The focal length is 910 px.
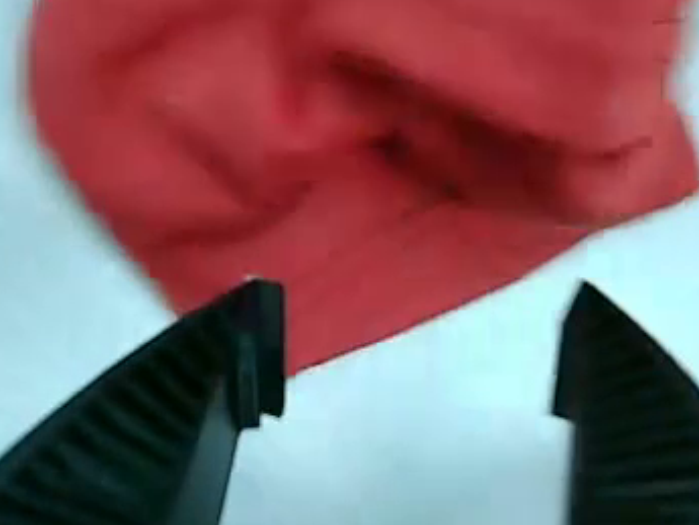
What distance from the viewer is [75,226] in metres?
0.199

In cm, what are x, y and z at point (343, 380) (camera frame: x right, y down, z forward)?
(-0.1, 2.7, 21.7)

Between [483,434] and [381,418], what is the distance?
0.024m

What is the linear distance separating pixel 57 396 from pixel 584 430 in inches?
6.00

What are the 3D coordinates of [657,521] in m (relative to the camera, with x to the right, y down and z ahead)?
(0.028, 0.024, 0.088)

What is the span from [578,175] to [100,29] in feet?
0.317

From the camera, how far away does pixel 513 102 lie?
166 mm

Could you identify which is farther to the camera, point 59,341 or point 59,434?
point 59,341

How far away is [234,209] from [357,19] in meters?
0.049

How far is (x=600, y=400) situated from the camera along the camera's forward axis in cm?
10.6

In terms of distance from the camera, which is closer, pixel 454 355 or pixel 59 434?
pixel 59 434

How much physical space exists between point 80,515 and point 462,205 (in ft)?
0.405

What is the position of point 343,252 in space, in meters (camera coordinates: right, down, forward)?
(-0.001, -0.002, 0.201)

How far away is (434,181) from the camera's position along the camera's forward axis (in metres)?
0.192

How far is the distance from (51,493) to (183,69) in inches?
4.07

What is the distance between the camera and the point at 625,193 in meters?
0.182

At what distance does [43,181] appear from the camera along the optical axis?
195 mm

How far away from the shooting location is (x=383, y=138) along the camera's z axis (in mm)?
186

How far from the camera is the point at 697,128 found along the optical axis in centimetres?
18.7

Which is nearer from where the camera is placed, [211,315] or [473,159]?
[211,315]

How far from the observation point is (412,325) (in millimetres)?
209
